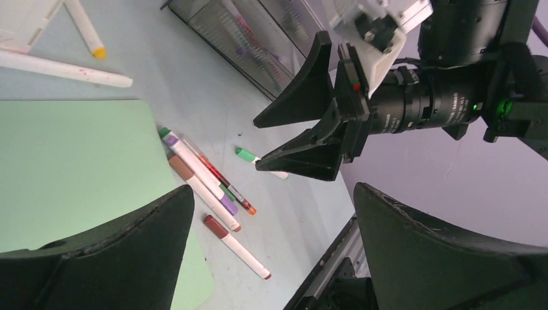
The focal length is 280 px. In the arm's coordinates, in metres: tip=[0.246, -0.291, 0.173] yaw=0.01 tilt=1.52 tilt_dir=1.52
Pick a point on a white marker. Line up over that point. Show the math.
White marker: at (97, 53)
Going straight down, the gripper lands at: (115, 244)
Gap right in the picture ≈ -0.078 m
Gap up in the picture ≈ 0.164 m
Picture right, in the arm's axes = (cos(yaw), sin(yaw)) = (cos(0.01), sin(0.01)) = (1.000, 0.010)
Picture up, in the arm's axes = (-sin(yaw), cos(yaw)) = (-0.010, 1.000)
Move = gap right × picture right + gap up × picture up = -0.078 × (1.000, 0.010) + 0.164 × (-0.010, 1.000) = (-0.080, 0.163) m
Target = tip + move = (0.246, -0.291) + (-0.080, 0.163) = (0.166, -0.128) m
Distance to move = √((-0.080)² + 0.163²) = 0.182 m
Lined up to begin with (within 0.02 m)? 0.182 ≥ 0.02, so no
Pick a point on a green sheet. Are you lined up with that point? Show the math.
Green sheet: at (84, 167)
Going straight down, the gripper lands at: (115, 244)
Gap right in the picture ≈ -0.044 m
Gap up in the picture ≈ 0.052 m
Picture right, in the arm's axes = (cos(yaw), sin(yaw)) = (cos(0.01), sin(0.01)) = (1.000, 0.010)
Picture up, in the arm's axes = (-sin(yaw), cos(yaw)) = (-0.010, 1.000)
Move = gap right × picture right + gap up × picture up = -0.044 × (1.000, 0.010) + 0.052 × (-0.010, 1.000) = (-0.045, 0.052) m
Target = tip + move = (0.246, -0.291) + (-0.045, 0.052) = (0.201, -0.239) m
Distance to move = √((-0.045)² + 0.052²) = 0.069 m
Lined up (within 0.02 m)? 0.069 ≥ 0.02, so no
